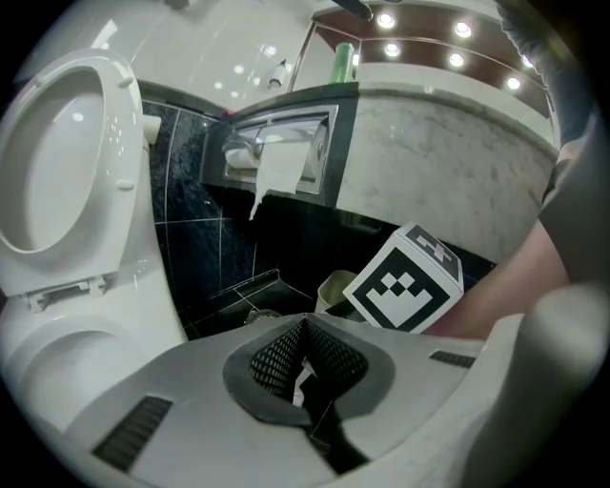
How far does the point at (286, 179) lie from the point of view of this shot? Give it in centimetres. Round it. 22 centimetres
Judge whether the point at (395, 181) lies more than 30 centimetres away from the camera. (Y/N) N
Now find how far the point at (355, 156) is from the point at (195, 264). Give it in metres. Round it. 0.68 metres
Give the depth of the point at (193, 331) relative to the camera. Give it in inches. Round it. 18 inches
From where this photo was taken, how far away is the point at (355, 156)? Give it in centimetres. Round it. 19 centimetres
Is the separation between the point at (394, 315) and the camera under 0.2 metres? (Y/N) Y
